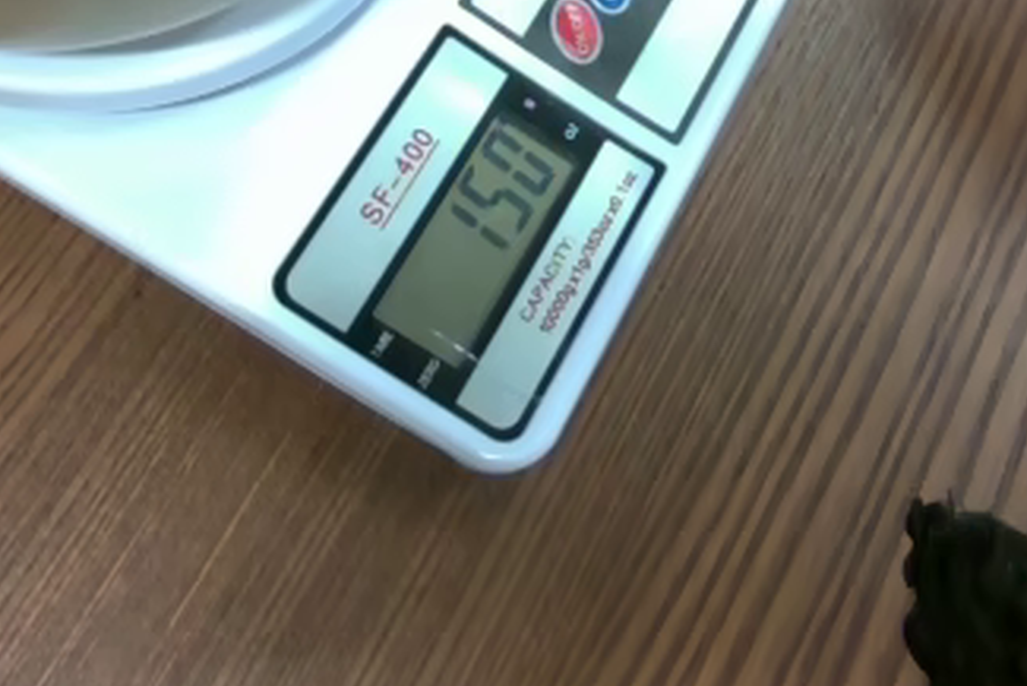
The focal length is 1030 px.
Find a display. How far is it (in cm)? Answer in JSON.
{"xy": [462, 263], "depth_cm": 20.5}
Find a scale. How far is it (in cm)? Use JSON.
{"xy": [393, 156], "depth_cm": 20.8}
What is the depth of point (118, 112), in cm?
20.4
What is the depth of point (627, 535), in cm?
21.0
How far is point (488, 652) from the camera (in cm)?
20.1
